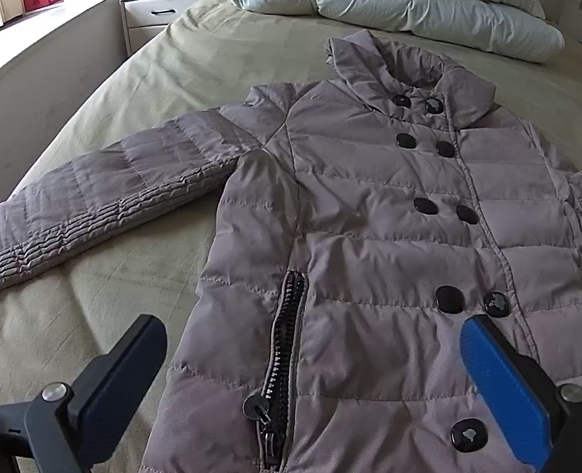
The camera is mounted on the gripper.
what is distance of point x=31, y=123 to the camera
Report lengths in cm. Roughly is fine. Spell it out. one hundred nine centimetres
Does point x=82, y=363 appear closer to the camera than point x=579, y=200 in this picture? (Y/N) Y
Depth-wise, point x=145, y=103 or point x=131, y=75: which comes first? point x=145, y=103
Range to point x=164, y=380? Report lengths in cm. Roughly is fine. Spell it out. twenty-four centimetres
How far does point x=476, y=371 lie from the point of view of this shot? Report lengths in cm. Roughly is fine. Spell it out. ten centimetres
